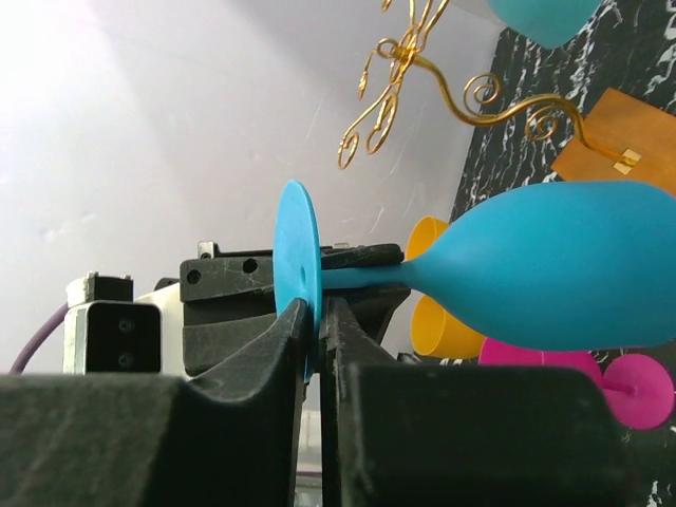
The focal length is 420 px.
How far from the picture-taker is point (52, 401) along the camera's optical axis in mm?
32

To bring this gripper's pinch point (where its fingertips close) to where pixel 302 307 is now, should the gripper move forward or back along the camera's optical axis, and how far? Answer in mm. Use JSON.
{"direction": "back", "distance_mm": 21}

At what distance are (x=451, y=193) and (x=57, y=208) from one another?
2.453ft

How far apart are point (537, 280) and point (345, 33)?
31.31 inches

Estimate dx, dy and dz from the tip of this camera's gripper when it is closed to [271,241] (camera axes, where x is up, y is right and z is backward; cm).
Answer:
(4.8, -12.1, -65.6)

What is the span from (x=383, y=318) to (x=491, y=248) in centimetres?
5.9

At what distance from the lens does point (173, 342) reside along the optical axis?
8.78 inches

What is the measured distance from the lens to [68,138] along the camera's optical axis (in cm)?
70.6

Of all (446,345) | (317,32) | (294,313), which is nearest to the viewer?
(294,313)

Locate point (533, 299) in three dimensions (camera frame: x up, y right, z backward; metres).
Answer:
(-0.015, 0.068, -0.145)

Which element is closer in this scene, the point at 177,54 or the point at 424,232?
the point at 424,232

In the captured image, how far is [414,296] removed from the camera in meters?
0.892

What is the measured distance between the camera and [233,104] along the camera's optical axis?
76.5 cm

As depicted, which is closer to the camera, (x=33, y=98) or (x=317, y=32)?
(x=33, y=98)

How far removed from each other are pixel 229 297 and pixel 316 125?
2.163 feet

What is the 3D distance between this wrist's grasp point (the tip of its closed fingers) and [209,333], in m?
0.082

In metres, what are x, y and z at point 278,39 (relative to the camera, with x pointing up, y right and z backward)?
(0.408, -0.113, -0.772)

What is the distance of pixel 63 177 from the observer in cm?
71.1

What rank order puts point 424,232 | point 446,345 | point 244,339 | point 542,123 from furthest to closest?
1. point 542,123
2. point 424,232
3. point 446,345
4. point 244,339

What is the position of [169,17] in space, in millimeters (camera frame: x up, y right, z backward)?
(423, -298, -724)

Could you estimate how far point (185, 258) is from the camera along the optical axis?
0.775 metres

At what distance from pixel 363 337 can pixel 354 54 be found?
82.3 centimetres

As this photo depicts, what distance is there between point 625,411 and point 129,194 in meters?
0.789

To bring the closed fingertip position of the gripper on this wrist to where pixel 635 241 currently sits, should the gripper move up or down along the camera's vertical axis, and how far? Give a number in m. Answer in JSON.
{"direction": "up", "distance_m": 0.022}

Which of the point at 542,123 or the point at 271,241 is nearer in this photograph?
the point at 542,123

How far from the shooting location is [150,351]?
22.3 centimetres

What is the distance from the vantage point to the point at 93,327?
201mm
